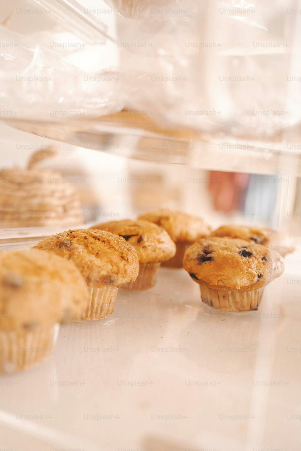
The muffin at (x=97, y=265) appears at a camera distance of 13 in.
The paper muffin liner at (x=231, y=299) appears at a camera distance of 15 in.
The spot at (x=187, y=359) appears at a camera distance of 12 in.
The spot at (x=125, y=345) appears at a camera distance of 12 in.
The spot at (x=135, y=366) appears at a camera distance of 11 in.
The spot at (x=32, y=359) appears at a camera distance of 11 in.
